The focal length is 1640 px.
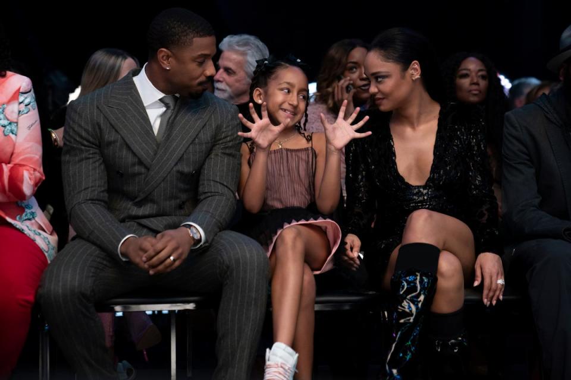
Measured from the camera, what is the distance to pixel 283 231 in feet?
20.9

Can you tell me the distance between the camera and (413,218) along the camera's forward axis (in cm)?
635

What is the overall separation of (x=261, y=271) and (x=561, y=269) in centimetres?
113

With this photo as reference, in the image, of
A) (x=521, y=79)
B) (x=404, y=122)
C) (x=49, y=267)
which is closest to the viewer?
(x=49, y=267)

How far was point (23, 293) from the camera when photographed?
5.86m

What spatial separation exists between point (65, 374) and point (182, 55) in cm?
207

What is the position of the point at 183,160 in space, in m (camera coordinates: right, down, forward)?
(-0.40, -0.12, 6.52)

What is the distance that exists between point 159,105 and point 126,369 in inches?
54.2

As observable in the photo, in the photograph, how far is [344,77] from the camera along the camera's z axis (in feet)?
31.4

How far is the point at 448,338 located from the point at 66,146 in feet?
5.52

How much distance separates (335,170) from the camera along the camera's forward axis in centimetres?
666

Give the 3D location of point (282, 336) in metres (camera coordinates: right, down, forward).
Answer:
(-0.01, 0.53, 5.94)

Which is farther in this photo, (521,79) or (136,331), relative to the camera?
(521,79)

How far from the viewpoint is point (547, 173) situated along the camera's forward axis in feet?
22.9

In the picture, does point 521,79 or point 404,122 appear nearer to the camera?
point 404,122

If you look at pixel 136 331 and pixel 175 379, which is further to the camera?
pixel 136 331

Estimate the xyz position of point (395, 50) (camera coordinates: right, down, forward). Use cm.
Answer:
(47, -60, 704)

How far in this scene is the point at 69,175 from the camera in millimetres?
6414

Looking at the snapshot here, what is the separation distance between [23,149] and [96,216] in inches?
17.8

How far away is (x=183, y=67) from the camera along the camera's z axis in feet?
21.7

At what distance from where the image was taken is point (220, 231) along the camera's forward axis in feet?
20.9

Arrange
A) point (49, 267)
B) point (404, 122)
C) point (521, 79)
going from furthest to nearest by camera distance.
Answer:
point (521, 79)
point (404, 122)
point (49, 267)

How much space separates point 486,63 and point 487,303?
4328 millimetres
